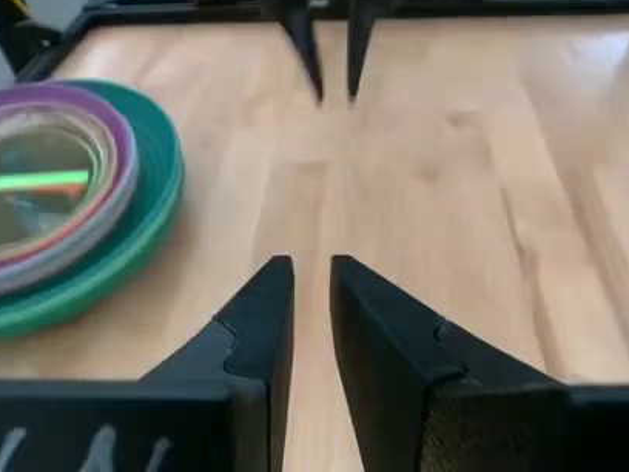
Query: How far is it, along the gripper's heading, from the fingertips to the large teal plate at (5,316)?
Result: 162 millimetres.
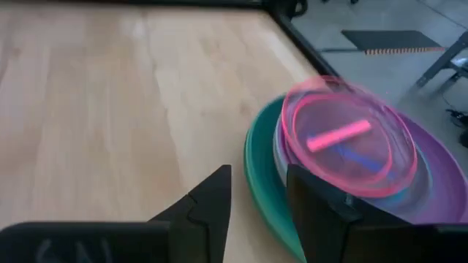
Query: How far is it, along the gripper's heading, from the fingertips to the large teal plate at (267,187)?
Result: 99 millimetres.
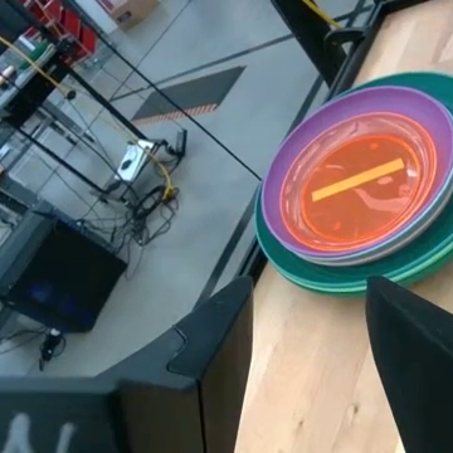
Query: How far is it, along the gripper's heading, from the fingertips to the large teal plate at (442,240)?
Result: 200 millimetres.
